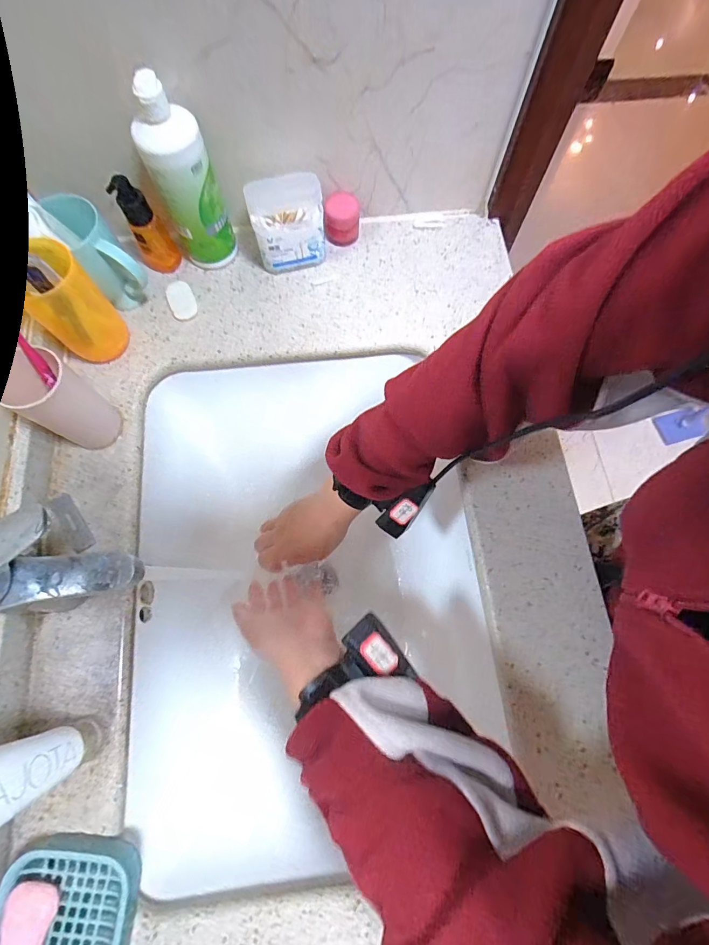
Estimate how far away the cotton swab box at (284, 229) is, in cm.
50.9
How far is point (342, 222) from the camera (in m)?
0.523
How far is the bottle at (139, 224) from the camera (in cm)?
49.3
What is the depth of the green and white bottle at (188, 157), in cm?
46.0
